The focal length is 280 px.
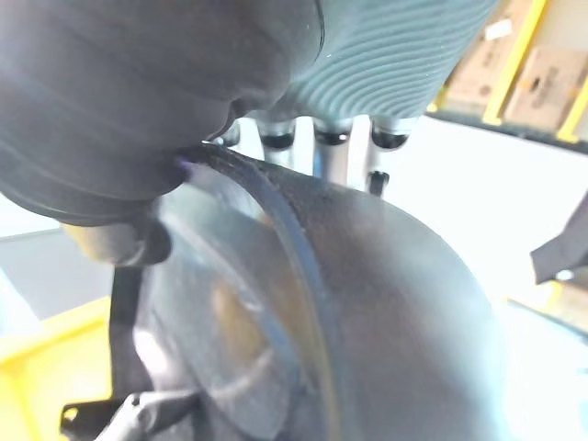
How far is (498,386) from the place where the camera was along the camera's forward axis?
61 millimetres

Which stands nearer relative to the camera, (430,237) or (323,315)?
(323,315)

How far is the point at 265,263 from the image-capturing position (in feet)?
0.387

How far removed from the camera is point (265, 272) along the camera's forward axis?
0.120 metres

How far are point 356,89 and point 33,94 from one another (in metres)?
0.065

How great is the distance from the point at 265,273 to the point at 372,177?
0.063 m

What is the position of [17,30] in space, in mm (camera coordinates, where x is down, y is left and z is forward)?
(-29, 39, 39)

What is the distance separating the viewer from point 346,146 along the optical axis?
0.112m

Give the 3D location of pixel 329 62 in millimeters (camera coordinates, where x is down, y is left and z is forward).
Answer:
(-39, -10, 63)

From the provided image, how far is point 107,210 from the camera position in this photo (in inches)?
2.42

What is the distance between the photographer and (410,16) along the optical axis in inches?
2.08

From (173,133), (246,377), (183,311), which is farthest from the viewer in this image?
(183,311)

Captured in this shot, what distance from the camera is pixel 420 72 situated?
6.7 centimetres

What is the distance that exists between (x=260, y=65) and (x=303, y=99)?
0.033 metres

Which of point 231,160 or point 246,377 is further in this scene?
point 246,377

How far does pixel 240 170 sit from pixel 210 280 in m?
0.048

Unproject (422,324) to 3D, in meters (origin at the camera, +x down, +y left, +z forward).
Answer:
(0.020, -0.029, 0.060)

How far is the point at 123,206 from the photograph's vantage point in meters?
0.065

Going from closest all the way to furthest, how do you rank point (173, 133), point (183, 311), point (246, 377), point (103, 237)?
point (173, 133) < point (103, 237) < point (246, 377) < point (183, 311)

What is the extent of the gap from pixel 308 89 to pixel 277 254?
0.063 metres

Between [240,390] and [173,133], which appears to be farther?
[240,390]

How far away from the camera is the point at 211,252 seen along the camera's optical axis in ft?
0.408

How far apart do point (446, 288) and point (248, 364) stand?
0.070 meters
